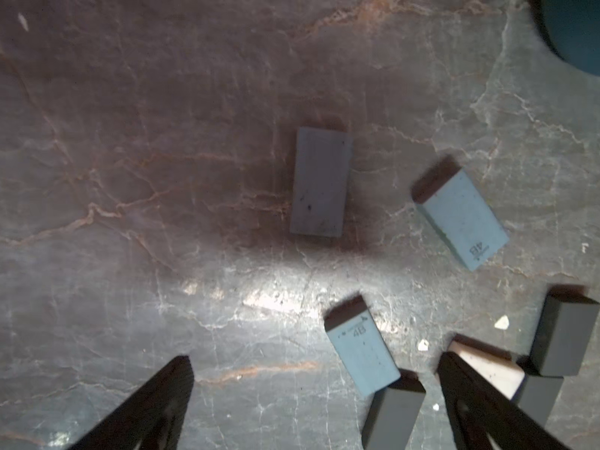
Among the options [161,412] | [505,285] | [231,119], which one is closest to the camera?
[161,412]

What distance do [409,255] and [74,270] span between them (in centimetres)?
16.8

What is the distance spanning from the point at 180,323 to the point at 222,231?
0.173ft

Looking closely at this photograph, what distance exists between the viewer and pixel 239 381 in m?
0.145

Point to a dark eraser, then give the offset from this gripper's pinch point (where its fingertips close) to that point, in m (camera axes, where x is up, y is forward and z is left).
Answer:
[391,413], offset (-0.050, 0.046, -0.047)

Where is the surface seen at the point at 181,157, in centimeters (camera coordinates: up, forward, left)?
(2.9, 11.9, 5.4)

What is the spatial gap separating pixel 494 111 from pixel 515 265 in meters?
0.079

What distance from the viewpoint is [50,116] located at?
0.115 meters

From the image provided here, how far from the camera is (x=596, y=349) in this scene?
14.8 centimetres

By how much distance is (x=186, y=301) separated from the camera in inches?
5.29

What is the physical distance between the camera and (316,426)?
15.4cm

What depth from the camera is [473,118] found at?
0.117 meters

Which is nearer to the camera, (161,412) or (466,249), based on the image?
(161,412)

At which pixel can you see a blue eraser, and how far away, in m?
(363, 354), 0.133 m

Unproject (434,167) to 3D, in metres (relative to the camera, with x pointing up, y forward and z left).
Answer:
(0.027, 0.122, -0.067)

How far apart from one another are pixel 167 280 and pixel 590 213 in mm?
228

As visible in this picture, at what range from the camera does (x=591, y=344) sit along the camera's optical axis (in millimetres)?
147

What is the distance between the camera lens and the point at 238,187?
0.123m
